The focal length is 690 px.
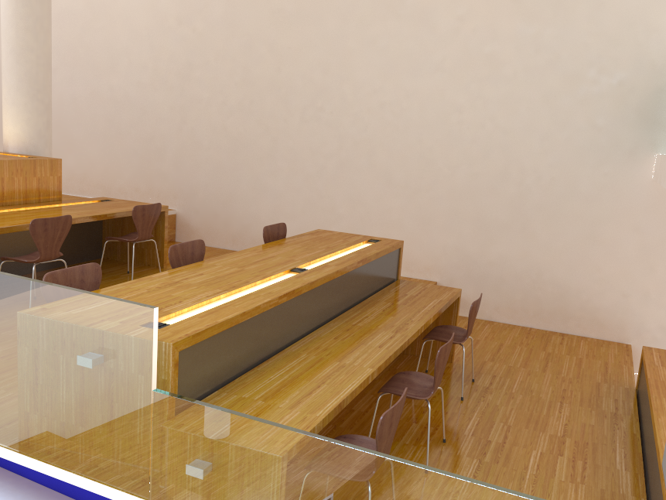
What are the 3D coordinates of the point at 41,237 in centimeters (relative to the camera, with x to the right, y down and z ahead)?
(-201, -9, 480)

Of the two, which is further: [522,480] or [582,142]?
[582,142]

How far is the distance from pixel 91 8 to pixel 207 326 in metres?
6.47

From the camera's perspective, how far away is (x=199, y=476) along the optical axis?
8.30 feet

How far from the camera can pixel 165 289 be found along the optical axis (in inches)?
137

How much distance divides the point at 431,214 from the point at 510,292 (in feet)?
3.64

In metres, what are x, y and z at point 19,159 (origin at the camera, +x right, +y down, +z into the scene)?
(-2.63, -0.76, 5.88)

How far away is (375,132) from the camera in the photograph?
7.01m

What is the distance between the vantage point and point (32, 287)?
279cm

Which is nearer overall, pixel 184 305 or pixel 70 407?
pixel 70 407

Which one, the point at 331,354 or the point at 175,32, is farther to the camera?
the point at 175,32

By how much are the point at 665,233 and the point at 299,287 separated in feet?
13.1

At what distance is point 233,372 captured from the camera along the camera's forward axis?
10.4 feet

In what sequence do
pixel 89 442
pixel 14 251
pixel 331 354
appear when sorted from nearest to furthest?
pixel 89 442, pixel 331 354, pixel 14 251

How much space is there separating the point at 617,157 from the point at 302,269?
3553mm

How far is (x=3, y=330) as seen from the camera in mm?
2906

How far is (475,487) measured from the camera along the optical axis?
2049mm

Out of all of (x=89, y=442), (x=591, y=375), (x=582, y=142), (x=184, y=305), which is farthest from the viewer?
(x=582, y=142)

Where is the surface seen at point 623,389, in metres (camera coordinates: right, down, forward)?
(2.21, 1.06, 5.13)

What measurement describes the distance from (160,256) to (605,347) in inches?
168

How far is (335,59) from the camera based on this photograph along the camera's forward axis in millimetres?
7065

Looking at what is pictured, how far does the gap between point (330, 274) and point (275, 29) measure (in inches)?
158

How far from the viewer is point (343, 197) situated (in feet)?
23.8
